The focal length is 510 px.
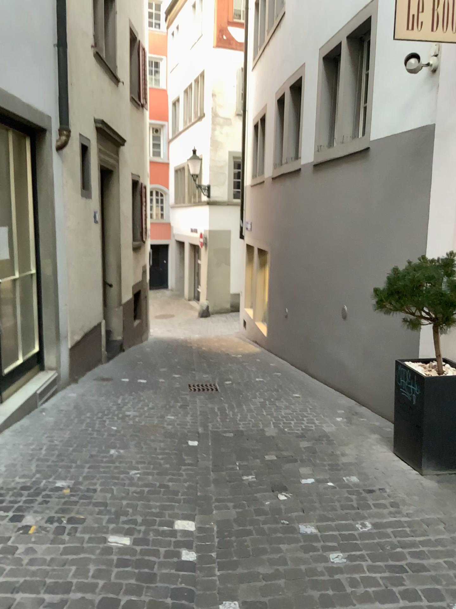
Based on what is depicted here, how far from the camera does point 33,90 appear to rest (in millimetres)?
4734

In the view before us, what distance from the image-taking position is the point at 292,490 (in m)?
3.17

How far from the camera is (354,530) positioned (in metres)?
2.68

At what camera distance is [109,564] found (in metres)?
2.32

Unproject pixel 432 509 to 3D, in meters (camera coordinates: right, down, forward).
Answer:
(1.18, 1.21, 2.93)

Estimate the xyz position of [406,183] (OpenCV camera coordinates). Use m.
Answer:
(1.54, -0.99, 4.39)

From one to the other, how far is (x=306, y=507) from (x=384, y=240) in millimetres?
2668

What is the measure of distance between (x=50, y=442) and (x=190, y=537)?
5.60 ft

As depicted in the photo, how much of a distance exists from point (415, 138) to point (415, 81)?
17.5 inches

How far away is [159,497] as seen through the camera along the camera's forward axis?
3029mm

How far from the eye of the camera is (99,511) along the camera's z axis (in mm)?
2797

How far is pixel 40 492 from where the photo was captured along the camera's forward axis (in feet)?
9.88

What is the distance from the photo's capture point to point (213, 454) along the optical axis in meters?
3.81

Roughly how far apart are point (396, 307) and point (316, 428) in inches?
58.6

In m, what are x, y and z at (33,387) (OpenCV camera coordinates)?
(-1.90, 0.88, 4.99)

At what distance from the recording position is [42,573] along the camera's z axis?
7.25ft

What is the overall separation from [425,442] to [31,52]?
465cm

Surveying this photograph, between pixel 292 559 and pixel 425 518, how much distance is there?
2.86 feet
